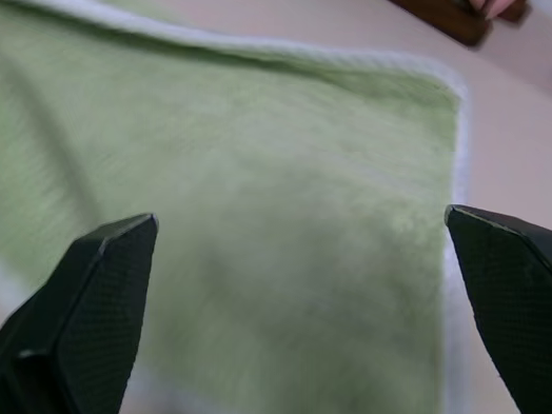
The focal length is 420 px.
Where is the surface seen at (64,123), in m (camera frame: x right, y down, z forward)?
(-0.091, -0.036, 0.175)

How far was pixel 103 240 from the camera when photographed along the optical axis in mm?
74

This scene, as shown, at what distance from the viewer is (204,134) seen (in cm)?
19.3

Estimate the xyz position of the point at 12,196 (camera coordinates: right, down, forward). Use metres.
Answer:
(-0.095, -0.004, 0.145)

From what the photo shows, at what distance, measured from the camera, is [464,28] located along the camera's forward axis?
1.054ft

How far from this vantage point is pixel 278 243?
0.523ft

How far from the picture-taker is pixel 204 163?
18.1 cm

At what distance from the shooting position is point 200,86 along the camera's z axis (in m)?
0.215

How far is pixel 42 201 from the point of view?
0.480ft

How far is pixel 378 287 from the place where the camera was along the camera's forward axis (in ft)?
0.511

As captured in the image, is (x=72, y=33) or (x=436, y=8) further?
(x=436, y=8)

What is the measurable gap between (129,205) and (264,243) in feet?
0.176

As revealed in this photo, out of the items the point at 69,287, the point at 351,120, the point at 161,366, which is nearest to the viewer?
the point at 69,287

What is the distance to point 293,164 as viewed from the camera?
192mm

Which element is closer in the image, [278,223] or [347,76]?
[278,223]

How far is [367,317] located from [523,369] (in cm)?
7.3

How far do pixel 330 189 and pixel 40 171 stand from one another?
0.390ft

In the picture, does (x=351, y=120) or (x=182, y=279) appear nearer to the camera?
(x=182, y=279)

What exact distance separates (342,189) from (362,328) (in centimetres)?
6.7

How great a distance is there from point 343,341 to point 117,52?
0.185m

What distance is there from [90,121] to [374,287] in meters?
0.139

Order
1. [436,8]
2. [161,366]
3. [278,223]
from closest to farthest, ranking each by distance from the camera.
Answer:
[161,366], [278,223], [436,8]

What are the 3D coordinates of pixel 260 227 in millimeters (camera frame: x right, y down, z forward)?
(-6, 8, 164)
